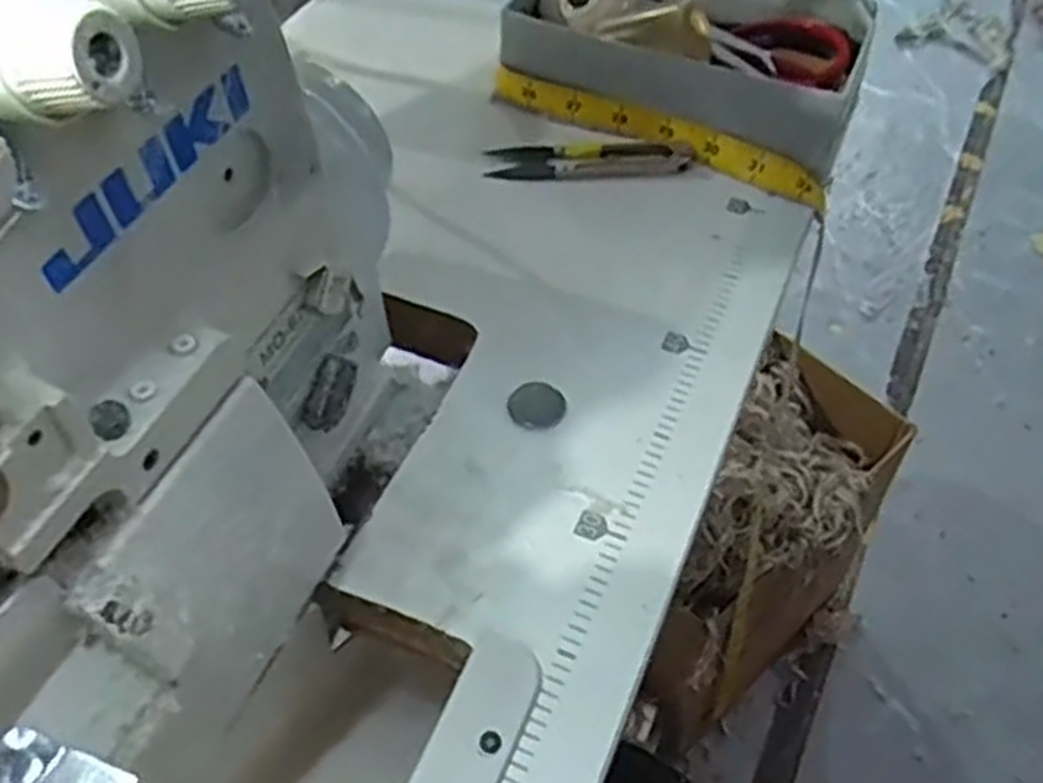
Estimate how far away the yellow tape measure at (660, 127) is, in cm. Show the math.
Edges: (495, 76), (826, 193)
Real span ≈ 18.2 cm
Apparent span = √((826 - 495)² + (193 - 76)²) = 351 px
Focal length ≈ 920 px
Distance = focal length × real span / apparent span = 920 × 18.2 / 351 = 47.7 cm
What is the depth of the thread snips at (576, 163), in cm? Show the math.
Edges: (484, 172), (691, 163)
Real span ≈ 10.6 cm
Apparent span = √((691 - 484)² + (172 - 163)²) = 207 px
Distance = focal length × real span / apparent span = 920 × 10.6 / 207 = 47.1 cm
